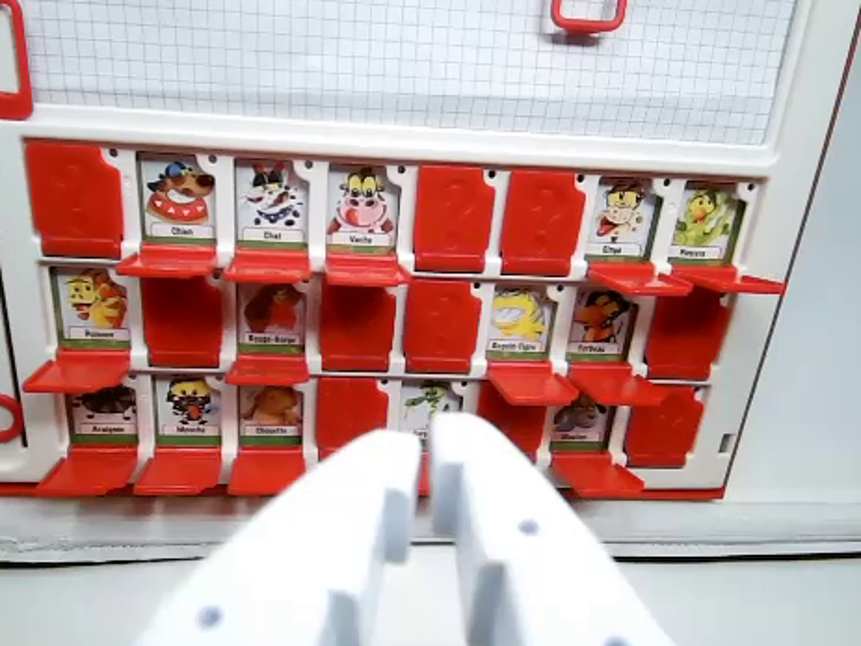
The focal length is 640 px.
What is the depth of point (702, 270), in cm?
23.8
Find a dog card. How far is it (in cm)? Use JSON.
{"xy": [175, 190], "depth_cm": 22.0}
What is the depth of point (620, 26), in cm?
21.2
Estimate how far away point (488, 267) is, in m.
0.23
